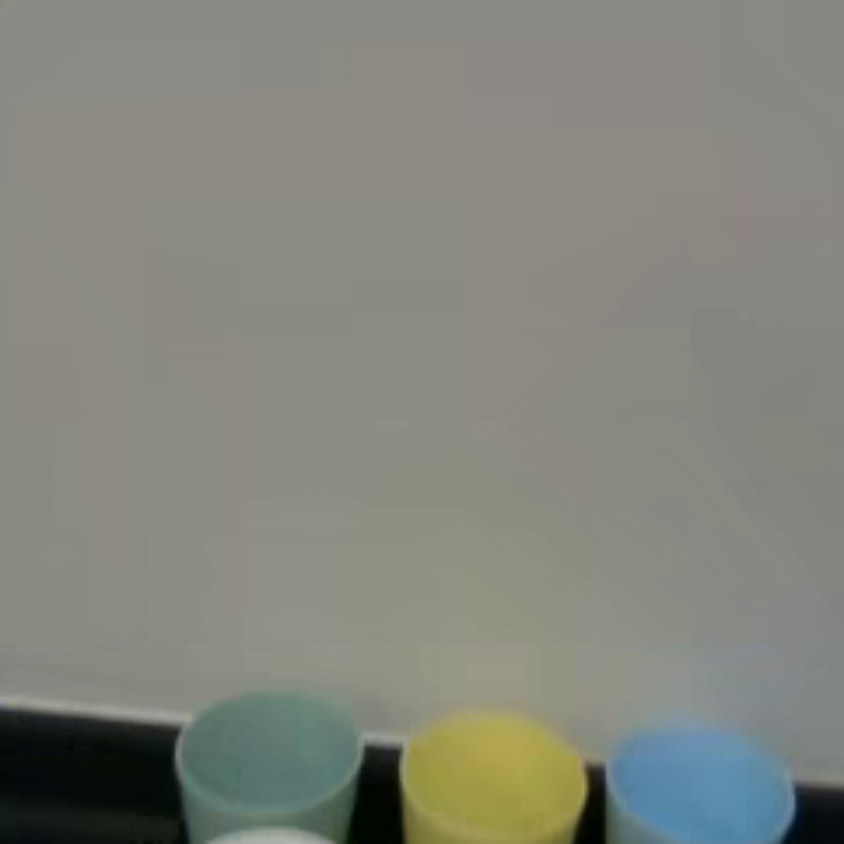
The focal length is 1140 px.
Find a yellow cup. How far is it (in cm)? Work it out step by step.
Location: (492, 768)
Edges: (403, 790), (581, 799)
Span in pixels = sqrt((581 - 403)**2 + (799 - 790)**2) = 178 px
Actual span ~ 7.2 cm
Depth = focal length * actual span / span in pixels = 1140 * 7.2 / 178 = 46.1 cm
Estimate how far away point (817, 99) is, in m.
0.42
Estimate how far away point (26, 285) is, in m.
0.47
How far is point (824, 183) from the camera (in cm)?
43.3
